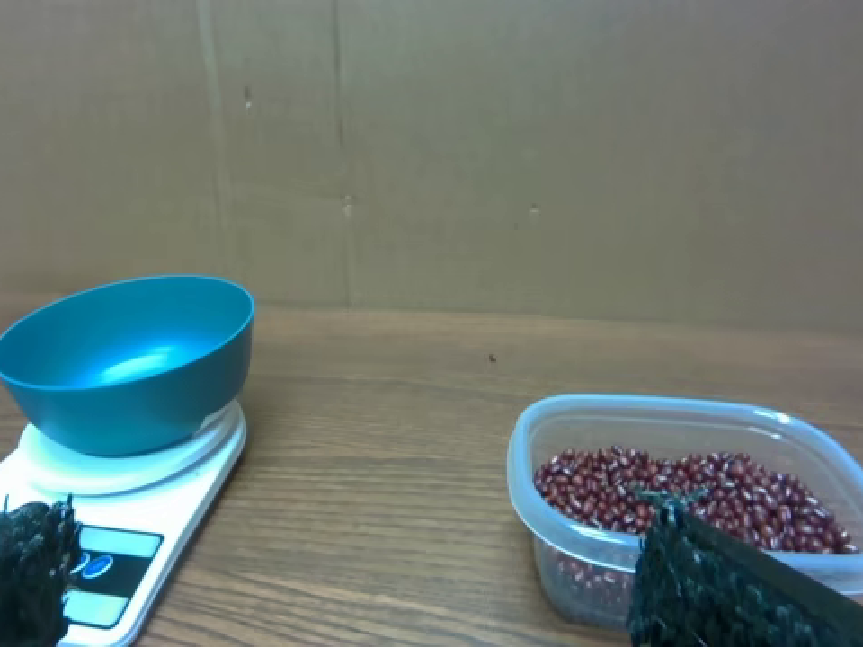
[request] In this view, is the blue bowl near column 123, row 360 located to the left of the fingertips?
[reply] Yes
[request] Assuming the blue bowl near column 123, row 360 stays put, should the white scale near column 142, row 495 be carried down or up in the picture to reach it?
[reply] Up
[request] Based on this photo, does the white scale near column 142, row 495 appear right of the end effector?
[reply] No
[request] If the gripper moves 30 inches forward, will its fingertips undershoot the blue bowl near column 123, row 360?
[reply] No
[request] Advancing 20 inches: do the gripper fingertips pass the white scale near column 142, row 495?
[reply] Yes
